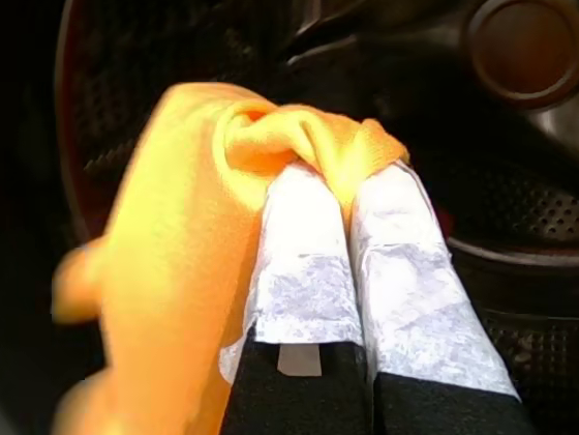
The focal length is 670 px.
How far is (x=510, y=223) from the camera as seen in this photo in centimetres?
72.6

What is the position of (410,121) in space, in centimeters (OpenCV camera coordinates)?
(13.2, -10.5, 73.1)

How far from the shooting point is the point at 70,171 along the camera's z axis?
16.01 inches

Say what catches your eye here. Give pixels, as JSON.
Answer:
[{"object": "yellow-orange cloth", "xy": [170, 263]}]

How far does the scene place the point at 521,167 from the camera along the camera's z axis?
696 mm

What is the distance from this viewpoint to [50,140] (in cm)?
38.2

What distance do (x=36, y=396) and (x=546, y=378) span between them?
1.482 feet

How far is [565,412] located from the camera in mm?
571

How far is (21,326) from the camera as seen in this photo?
38.6 cm

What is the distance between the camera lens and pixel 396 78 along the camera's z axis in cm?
72.0

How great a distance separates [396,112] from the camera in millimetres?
732

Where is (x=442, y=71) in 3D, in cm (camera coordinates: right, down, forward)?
(15.9, -15.2, 69.8)
